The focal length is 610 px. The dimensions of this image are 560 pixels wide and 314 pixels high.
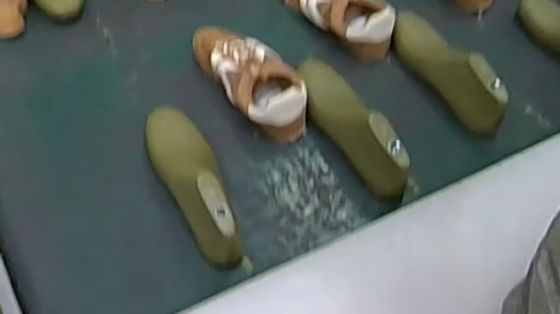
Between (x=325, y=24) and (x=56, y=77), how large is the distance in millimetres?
435

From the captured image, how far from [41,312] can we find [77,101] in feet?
1.071

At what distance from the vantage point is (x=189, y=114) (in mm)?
904

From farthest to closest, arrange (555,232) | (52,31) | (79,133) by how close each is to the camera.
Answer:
(52,31), (79,133), (555,232)

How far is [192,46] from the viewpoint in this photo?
971 mm

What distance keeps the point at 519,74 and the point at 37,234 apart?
0.836 meters

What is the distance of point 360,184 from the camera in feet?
2.887

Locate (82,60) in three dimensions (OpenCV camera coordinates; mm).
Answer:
(-312, -153, 944)

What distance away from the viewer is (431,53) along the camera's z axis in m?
0.962

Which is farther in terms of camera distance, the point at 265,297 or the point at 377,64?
the point at 377,64

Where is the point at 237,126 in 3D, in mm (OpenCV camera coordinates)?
(-63, -45, 903)

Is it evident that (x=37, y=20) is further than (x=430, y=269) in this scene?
Yes

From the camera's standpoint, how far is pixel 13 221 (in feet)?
2.512

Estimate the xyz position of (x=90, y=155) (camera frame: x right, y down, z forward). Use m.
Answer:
(-0.266, -0.003, 0.836)

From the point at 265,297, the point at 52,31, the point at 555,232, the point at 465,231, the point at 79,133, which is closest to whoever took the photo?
the point at 555,232

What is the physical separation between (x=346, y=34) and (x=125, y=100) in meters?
0.361

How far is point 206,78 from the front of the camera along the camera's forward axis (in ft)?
3.122

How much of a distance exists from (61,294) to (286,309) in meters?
0.277

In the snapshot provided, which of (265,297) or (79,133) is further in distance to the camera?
(79,133)

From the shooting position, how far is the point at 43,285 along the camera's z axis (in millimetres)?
728

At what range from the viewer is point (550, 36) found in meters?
1.084

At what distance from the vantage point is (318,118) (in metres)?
0.883

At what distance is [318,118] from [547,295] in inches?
16.05
